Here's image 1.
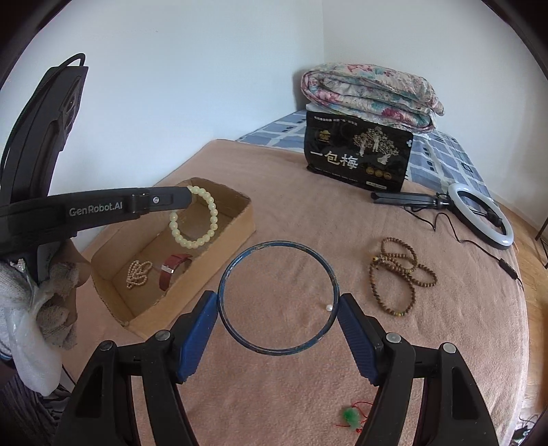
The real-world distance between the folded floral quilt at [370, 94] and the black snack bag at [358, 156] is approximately 73.0 centimetres.
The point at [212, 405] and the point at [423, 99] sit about 121.5 centimetres from each other.
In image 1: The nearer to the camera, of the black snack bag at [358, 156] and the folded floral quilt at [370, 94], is the black snack bag.
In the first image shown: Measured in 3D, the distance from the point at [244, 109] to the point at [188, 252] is 65.3 centimetres.
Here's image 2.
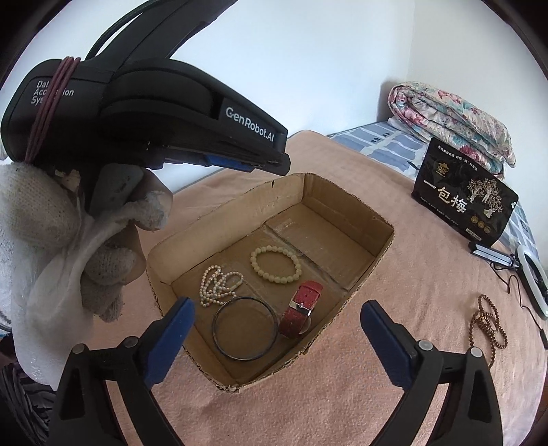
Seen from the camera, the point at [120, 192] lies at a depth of 7.0 centimetres.
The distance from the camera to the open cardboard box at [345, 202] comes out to 28.5 centimetres.
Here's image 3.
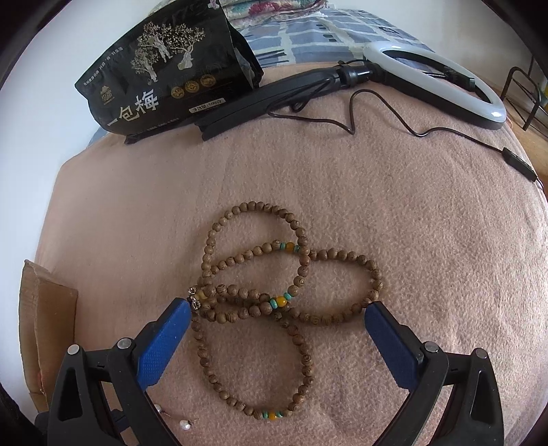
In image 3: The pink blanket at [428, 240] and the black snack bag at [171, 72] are 28.2 centimetres apart.
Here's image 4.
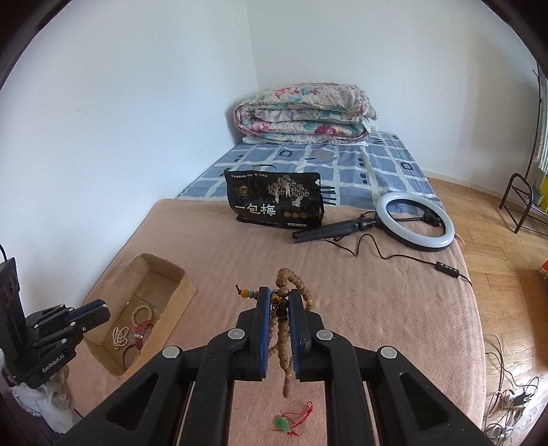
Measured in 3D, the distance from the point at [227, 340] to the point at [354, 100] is 107.6 centimetres.
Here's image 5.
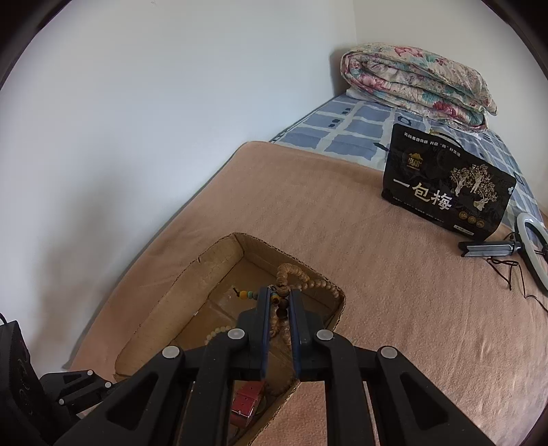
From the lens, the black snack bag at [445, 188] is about 25.2 centimetres away.
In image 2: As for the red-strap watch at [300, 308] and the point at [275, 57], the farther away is the point at [275, 57].
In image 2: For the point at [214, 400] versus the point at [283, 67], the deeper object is the point at [283, 67].
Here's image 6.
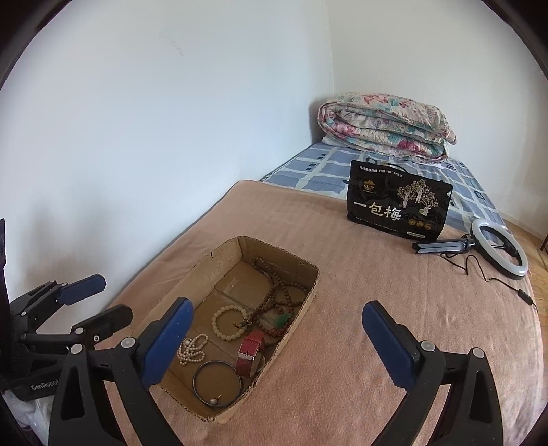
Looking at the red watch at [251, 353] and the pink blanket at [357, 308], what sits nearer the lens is the red watch.
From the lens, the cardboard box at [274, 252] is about 34.6 centimetres away.
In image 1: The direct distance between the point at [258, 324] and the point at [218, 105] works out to 67.8 centimetres.
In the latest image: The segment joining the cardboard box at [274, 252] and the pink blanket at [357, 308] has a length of 16.7 centimetres.
